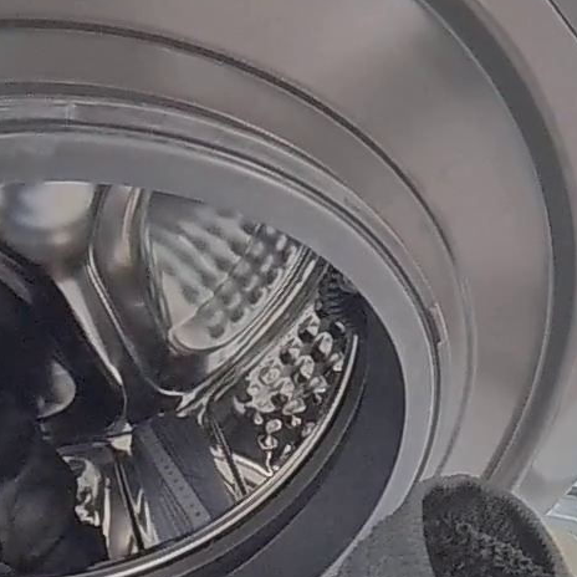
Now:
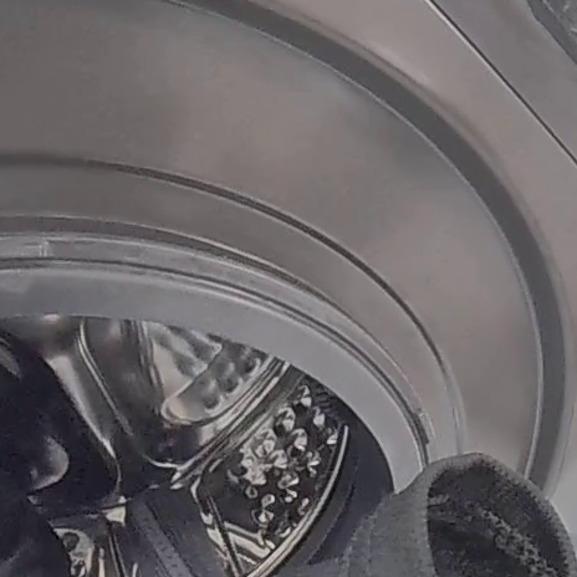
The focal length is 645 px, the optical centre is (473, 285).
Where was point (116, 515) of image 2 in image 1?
[122, 443]
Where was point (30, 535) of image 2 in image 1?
[38, 456]
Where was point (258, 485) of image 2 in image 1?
[263, 412]
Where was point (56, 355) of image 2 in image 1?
[66, 278]
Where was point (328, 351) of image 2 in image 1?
[346, 236]
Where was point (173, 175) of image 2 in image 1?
[198, 47]
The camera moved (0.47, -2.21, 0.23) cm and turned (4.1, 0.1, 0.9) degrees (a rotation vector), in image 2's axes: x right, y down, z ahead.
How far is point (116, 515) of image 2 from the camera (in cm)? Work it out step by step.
Same point in image 1: (122, 443)
Lens distortion: too large to triangulate
Estimated depth ≈ 52.7 cm
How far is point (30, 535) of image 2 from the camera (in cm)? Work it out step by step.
Same point in image 1: (38, 456)
Lens distortion: too large to triangulate
Estimated depth ≈ 36.8 cm
